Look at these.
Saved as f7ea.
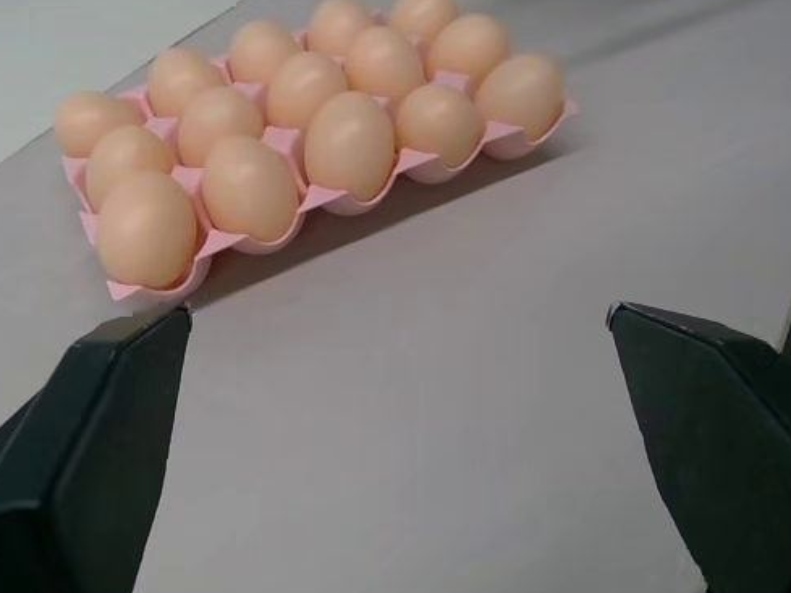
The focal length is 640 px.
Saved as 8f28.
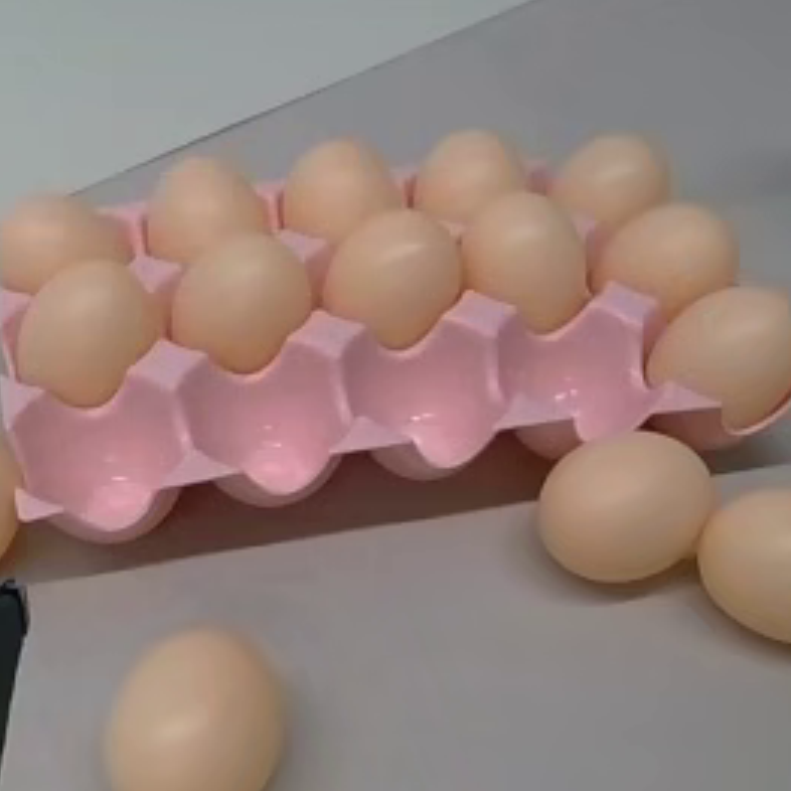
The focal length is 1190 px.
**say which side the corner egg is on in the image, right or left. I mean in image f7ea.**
left

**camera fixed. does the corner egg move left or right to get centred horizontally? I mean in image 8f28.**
left

